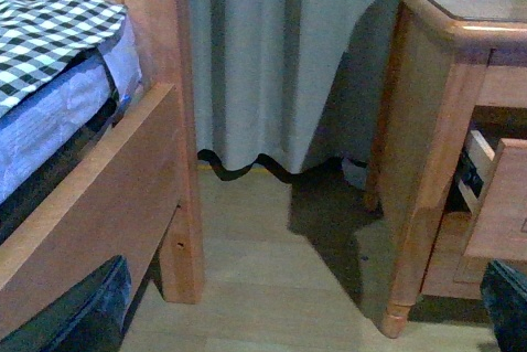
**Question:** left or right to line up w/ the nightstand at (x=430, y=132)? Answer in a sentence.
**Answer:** The side of the gripper that the nightstand at (x=430, y=132) is on is the right.

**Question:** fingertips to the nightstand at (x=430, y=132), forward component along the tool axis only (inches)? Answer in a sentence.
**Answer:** Measured along the approach axis, the fingertips are short of the nightstand at (x=430, y=132) by 15.1 in.

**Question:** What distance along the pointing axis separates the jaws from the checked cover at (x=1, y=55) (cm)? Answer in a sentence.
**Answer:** The along-axis distance from the fingertips to the checked cover at (x=1, y=55) works out to 24.6 cm.

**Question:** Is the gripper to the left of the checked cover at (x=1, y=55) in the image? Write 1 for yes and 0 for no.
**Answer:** 0

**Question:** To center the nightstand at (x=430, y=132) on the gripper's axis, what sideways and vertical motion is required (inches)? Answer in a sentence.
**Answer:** The in-plane displacement from the gripper axis to the nightstand at (x=430, y=132) amounts to 7.1 in right and 5.2 in down.

